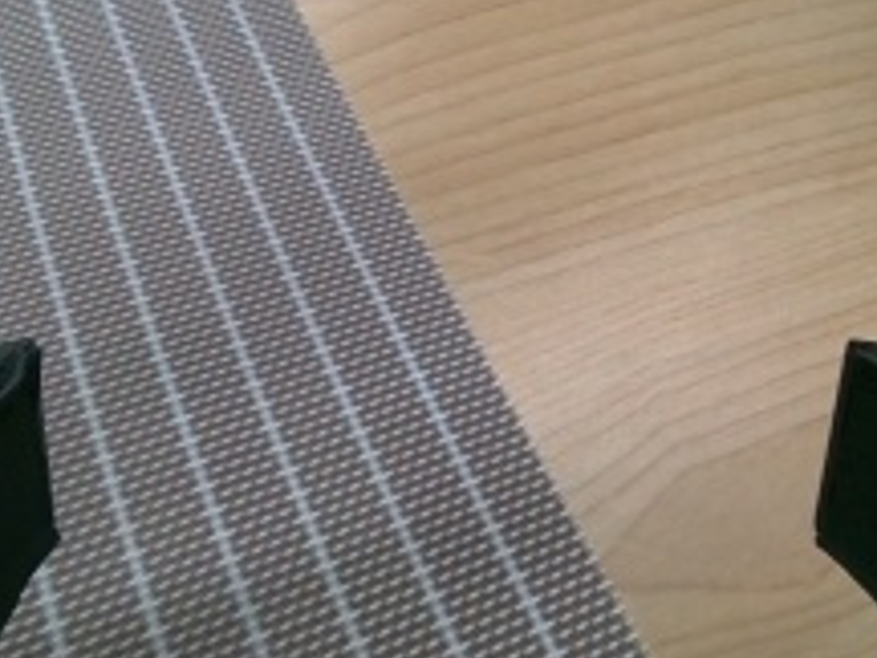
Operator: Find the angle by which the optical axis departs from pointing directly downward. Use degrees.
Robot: 32
